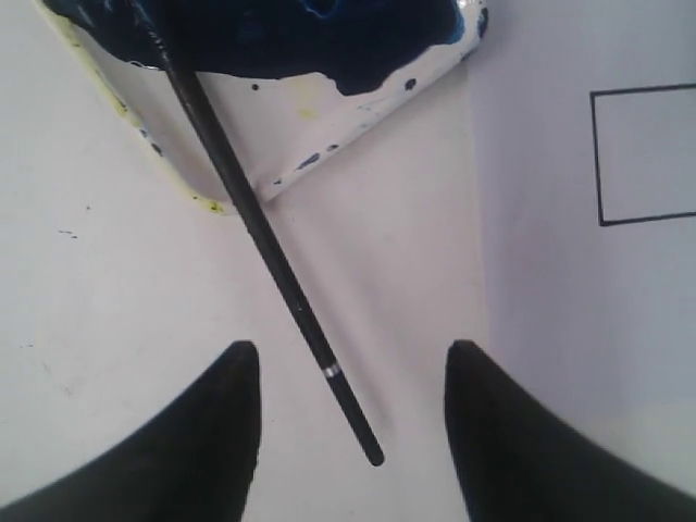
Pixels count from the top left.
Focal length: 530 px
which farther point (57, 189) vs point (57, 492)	Point (57, 189)
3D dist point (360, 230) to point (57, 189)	6.2 inches
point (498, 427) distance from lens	3.1 inches
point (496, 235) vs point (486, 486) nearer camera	Point (486, 486)
